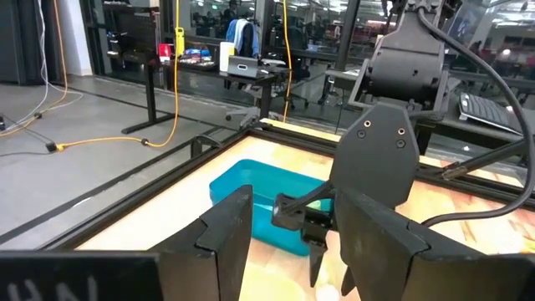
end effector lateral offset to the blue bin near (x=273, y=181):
4 millimetres left
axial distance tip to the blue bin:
365 millimetres
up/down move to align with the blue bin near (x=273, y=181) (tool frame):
168 millimetres down
